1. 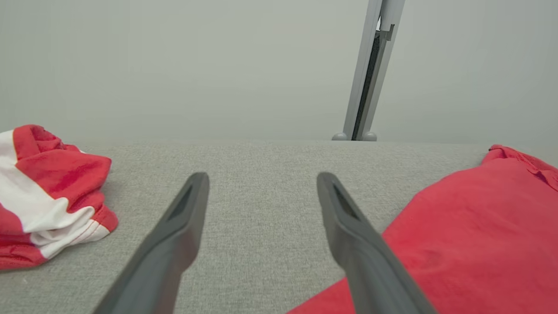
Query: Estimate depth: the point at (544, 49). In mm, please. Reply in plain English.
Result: That's 724 mm.
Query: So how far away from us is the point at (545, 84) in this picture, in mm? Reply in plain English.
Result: It's roughly 766 mm from the lens.
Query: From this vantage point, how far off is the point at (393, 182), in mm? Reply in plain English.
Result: 339 mm.
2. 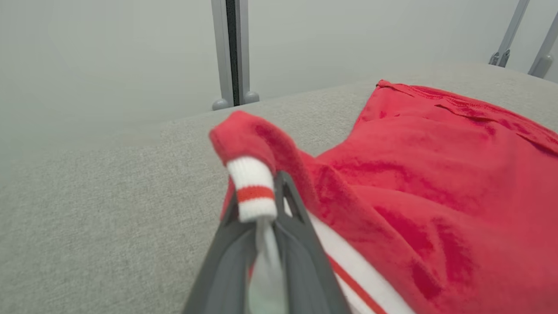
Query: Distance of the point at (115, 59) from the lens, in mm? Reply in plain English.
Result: I'd estimate 573 mm.
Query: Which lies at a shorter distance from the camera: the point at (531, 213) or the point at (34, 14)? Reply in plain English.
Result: Going with the point at (531, 213).
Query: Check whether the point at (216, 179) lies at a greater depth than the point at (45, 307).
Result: yep
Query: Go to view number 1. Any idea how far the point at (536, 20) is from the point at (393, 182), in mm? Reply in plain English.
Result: About 690 mm.
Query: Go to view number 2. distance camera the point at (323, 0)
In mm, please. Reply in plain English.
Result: The point at (323, 0) sits about 709 mm away.
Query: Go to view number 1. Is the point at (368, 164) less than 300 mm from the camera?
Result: nope
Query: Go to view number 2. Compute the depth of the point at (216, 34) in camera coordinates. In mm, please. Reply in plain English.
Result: Somewhere near 637 mm.
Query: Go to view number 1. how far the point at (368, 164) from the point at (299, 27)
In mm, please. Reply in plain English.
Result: 418 mm or so.
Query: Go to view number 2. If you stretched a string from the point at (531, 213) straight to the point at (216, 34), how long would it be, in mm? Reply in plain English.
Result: Roughly 615 mm in a straight line.
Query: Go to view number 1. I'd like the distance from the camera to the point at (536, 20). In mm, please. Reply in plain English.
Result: The depth is 692 mm.
